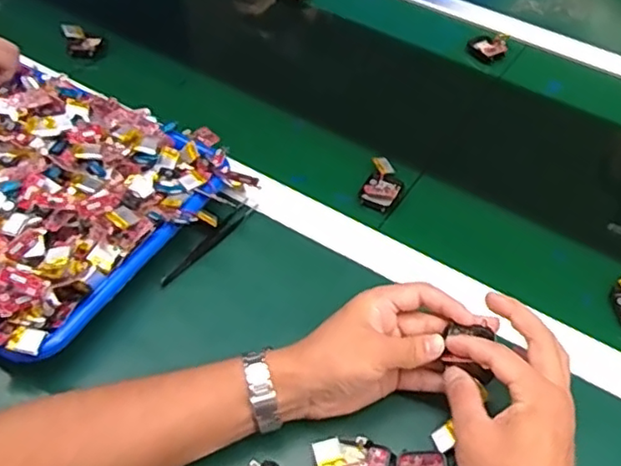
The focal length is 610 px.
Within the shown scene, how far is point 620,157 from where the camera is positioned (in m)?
1.10

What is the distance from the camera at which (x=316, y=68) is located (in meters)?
1.48

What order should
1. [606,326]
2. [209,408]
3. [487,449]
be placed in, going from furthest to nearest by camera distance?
[606,326], [209,408], [487,449]

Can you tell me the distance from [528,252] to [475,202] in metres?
0.07

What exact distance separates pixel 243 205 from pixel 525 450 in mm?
331

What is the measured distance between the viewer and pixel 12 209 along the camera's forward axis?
499 millimetres

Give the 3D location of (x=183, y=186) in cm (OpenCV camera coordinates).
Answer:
(-11.1, -4.1, 55.8)

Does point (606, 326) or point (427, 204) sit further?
point (427, 204)

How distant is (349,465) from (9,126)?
407mm

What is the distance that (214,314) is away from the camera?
1.696ft

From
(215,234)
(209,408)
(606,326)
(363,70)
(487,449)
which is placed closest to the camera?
(487,449)

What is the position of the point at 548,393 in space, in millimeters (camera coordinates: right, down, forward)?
(146, 98, 364)

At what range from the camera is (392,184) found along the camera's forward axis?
0.61 m

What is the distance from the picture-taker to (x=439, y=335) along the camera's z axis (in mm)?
432

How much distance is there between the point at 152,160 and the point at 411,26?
0.57 metres

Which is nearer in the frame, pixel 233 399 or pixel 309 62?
pixel 233 399

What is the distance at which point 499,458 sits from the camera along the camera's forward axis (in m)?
0.36

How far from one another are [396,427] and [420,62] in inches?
39.38

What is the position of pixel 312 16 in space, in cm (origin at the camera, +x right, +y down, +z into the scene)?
(0.8, -49.2, 139.6)

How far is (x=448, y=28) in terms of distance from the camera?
37.30 inches

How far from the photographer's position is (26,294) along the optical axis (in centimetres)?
47.1

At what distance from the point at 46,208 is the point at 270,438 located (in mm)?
248

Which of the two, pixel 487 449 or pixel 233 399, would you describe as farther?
pixel 233 399
